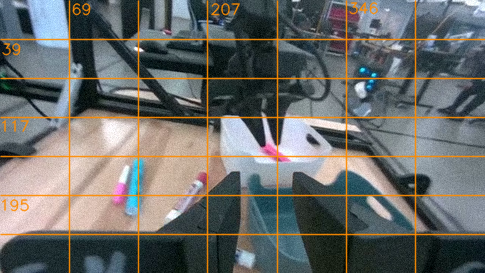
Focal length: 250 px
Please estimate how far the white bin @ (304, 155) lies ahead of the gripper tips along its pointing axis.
393 millimetres
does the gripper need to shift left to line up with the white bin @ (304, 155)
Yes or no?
no
